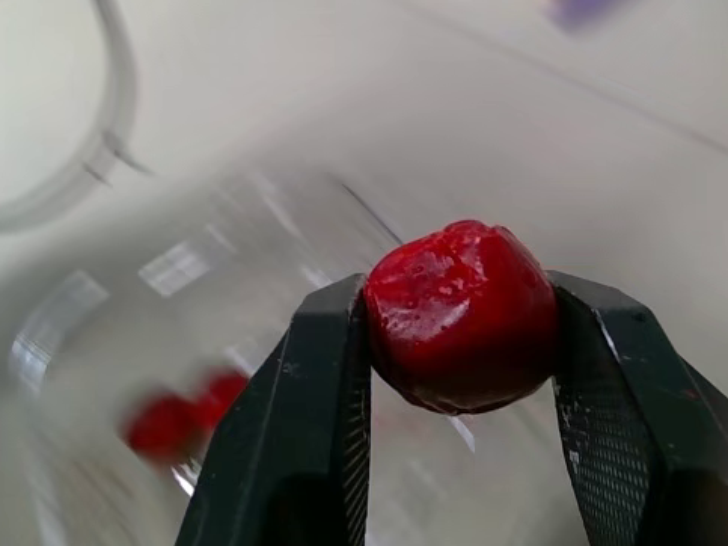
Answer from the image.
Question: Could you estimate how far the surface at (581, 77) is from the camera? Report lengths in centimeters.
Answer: 34.9 centimeters

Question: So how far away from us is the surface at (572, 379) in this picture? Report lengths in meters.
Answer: 0.083 meters

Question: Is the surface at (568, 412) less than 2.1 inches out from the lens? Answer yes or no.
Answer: No

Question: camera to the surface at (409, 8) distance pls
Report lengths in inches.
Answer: 17.5 inches

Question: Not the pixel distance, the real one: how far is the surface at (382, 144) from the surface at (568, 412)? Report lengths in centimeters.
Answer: 30.1 centimeters

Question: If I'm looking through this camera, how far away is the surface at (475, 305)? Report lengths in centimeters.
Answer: 8.0 centimeters

